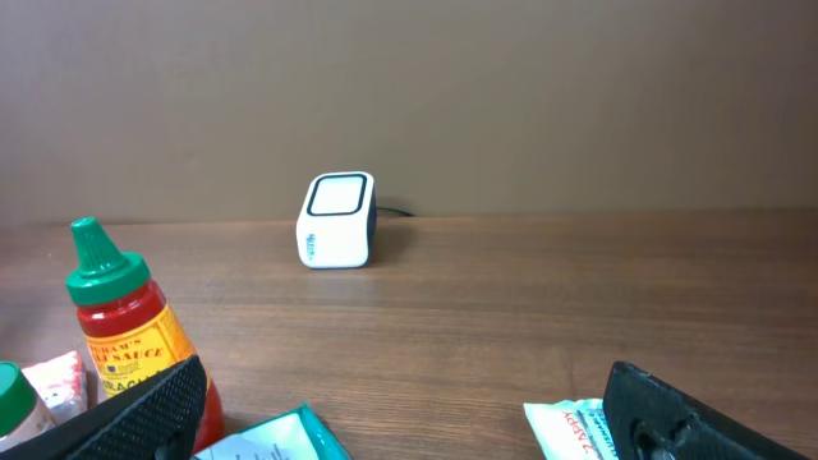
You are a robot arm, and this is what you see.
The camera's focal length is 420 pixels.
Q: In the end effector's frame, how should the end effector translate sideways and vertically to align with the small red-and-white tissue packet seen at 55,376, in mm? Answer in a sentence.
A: In the gripper's own frame, pointing the fingers straight at the small red-and-white tissue packet seen at 55,376 calls for a shift of 298 mm to the left and 188 mm down.
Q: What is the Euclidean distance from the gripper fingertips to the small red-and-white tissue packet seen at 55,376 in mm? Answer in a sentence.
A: The distance separating the small red-and-white tissue packet seen at 55,376 from the fingertips is 401 mm.
